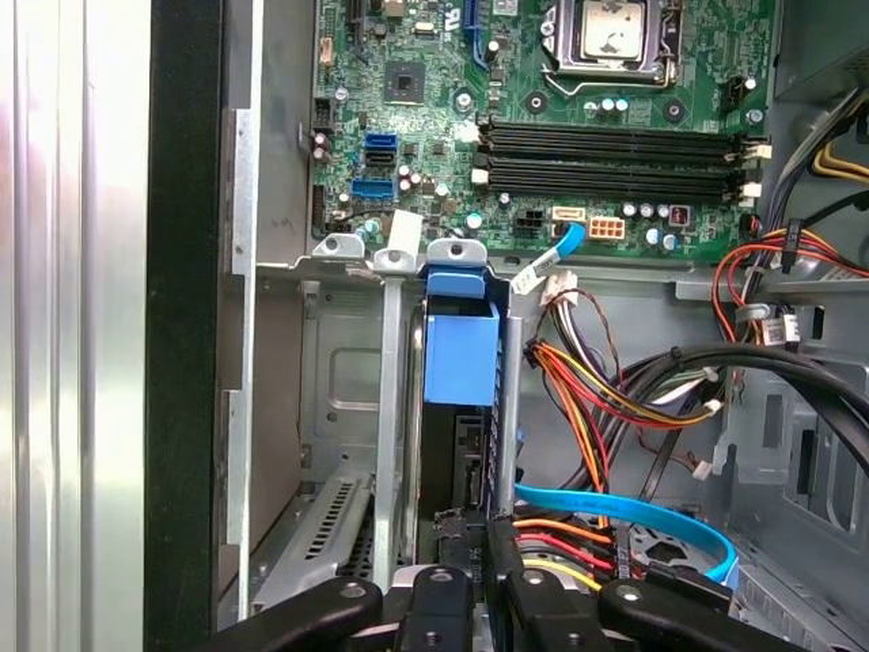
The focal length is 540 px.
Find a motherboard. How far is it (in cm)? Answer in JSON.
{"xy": [508, 121], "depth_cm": 28.6}
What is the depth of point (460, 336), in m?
0.16
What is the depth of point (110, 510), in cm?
32.6
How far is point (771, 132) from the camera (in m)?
0.30
